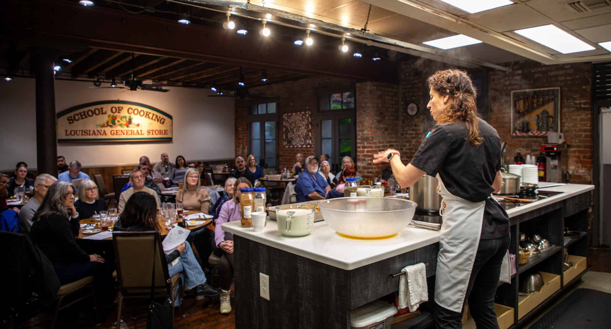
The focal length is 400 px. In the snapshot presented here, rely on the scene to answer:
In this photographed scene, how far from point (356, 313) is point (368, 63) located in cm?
630

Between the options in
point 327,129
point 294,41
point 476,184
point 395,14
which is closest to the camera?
point 476,184

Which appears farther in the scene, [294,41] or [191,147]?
[191,147]

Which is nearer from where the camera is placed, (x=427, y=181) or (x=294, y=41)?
(x=427, y=181)

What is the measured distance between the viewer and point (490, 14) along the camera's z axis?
3.01 metres

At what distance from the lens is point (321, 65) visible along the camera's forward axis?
7.09m

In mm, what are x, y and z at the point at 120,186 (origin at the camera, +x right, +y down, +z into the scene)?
(-3541, 421, 7707)

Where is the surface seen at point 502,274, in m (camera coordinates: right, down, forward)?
(1.34, 0.75, 2.75)

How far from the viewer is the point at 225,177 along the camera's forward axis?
1009 centimetres

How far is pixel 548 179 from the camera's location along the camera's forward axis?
611 cm

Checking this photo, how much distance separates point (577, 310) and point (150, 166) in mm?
9524

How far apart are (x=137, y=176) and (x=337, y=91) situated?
17.1 feet

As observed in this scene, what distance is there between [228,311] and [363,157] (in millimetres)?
4860

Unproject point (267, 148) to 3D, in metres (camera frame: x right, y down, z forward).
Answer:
(-1.06, -0.46, 11.18)

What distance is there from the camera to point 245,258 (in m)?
2.22

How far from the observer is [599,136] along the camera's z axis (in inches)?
231

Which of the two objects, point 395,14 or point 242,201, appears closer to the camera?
point 242,201

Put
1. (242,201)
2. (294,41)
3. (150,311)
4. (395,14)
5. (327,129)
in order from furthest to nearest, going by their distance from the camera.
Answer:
(327,129) > (294,41) > (395,14) > (150,311) > (242,201)

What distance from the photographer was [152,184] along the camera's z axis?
6426 mm

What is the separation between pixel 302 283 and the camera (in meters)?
1.88

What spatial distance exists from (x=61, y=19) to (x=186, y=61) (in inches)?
138

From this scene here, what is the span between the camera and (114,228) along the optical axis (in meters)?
3.36

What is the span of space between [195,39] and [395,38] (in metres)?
2.82
